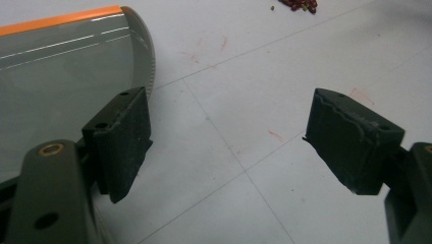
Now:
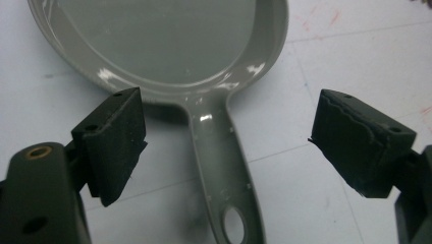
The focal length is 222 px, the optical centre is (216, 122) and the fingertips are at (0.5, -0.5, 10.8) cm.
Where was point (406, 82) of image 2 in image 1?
[313, 85]
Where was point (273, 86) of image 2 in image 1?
[169, 132]
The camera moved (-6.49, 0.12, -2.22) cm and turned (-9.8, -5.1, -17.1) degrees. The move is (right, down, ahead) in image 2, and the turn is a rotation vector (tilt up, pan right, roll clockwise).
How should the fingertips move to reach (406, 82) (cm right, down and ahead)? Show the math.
In image 1: (313, 85)
Lens distortion: small
Corrected for the turn = (313, 85) rotated by (9.8, 5.1, 17.1) degrees = (354, 79)
Disparity in x = 354 - 406 = -52 px
Pixels from centre = 354 - 216 = 138 px
Depth = (focal length * move right - pixels from centre * move ahead) / disparity = (222 * (-6.49) - 138 * (-2.22)) / (-52) = (-1440.78 - (-306.36)) / (-52) = -1134.42 / (-52) = 21.8 cm
Right of the camera: about 18.9 cm
Down from the camera: about -3.9 cm
Offset = (right, down, depth) - fingertips = (18.9, -3.9, 21.8) - (0.5, -0.5, 10.8) = (18.4, -3.4, 11.0) cm
Would closing now pinch that exact spot? no
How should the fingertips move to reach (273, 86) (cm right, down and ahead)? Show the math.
In image 1: (169, 132)
Lens distortion: small
Corrected for the turn = (169, 132) rotated by (9.8, 5.1, 17.1) degrees = (193, 83)
Disparity in x = 193 - 273 = -80 px
Pixels from centre = 193 - 216 = -23 px
Depth = (focal length * move right - pixels from centre * move ahead) / disparity = (222 * (-6.49) - (-23) * (-2.22)) / (-80) = (-1440.78 - 51.06) / (-80) = -1491.84 / (-80) = 18.6 cm
Right of the camera = (x - centre x) * depth / focal length = (273 - 216) * 18.6 / 222 = 4.8 cm
Down from the camera = (y - centre y) * depth / focal length = (86 - 122) * 18.6 / 222 = -3.0 cm
Offset = (right, down, depth) - fingertips = (4.8, -3.0, 18.6) - (0.5, -0.5, 10.8) = (4.3, -2.5, 7.8) cm
Would closing now pinch that exact spot? no
